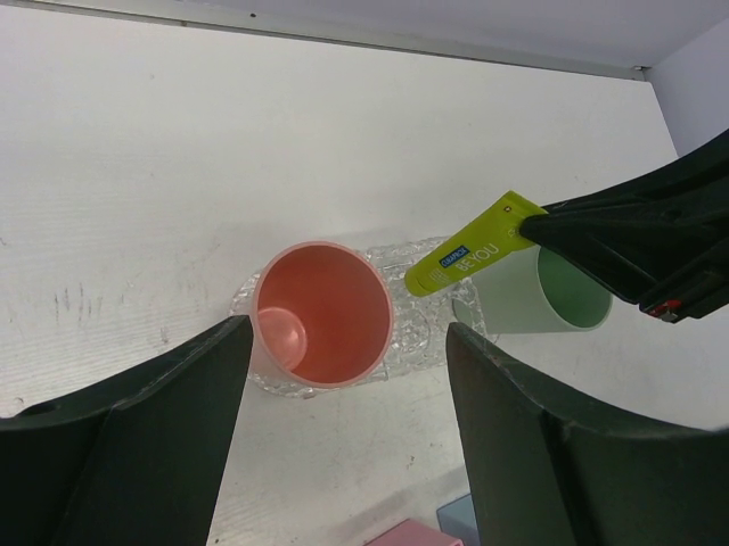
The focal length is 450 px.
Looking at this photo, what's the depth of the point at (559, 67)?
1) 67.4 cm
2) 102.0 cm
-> 1
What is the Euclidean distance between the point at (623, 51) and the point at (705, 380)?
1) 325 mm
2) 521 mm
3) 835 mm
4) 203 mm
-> 2
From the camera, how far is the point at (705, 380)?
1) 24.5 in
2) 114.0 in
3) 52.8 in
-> 1
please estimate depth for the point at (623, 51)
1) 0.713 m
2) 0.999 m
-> 1
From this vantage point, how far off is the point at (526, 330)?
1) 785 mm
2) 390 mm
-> 2
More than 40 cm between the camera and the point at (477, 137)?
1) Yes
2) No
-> 1
